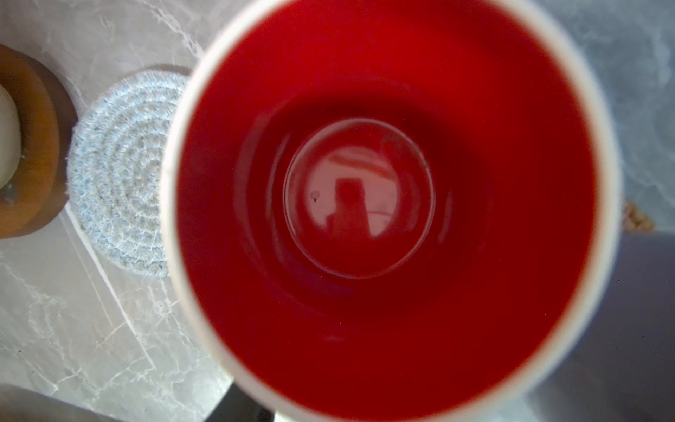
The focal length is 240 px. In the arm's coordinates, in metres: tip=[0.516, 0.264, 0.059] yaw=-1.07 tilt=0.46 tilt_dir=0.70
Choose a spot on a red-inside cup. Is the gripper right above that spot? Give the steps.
Red-inside cup: at (392, 183)
Where the gripper would land: (334, 297)
Error right in the picture ≈ 0.030 m
Error up in the picture ≈ 0.060 m
Picture right, in the arm's axes = (cos(yaw), sin(yaw)) = (cos(-1.07), sin(-1.07)) = (0.480, -0.877)
Picture up, in the arm's axes = (-sin(yaw), cos(yaw)) = (0.877, 0.480)
Move = error right × picture right + error up × picture up = 0.030 × (0.480, -0.877) + 0.060 × (0.877, 0.480) = (0.067, 0.002) m
Goal = tip + move = (0.516, 0.264) + (0.067, 0.002) = (0.583, 0.266) m
Length of the move = √(0.067² + 0.002²) = 0.067 m
Lined up (within 0.02 m)? 0.067 ≥ 0.02, so no
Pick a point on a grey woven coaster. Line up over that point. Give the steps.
Grey woven coaster: at (120, 132)
Where the gripper would land: (334, 297)
Error right in the picture ≈ -0.121 m
Error up in the picture ≈ 0.088 m
Picture right, in the arm's axes = (cos(yaw), sin(yaw)) = (cos(-1.07), sin(-1.07)) = (0.480, -0.877)
Picture up, in the arm's axes = (-sin(yaw), cos(yaw)) = (0.877, 0.480)
Move = error right × picture right + error up × picture up = -0.121 × (0.480, -0.877) + 0.088 × (0.877, 0.480) = (0.019, 0.148) m
Goal = tip + move = (0.516, 0.264) + (0.019, 0.148) = (0.535, 0.412) m
Length of the move = √(0.019² + 0.148²) = 0.149 m
Already lined up (within 0.02 m)? 0.149 ≥ 0.02, so no
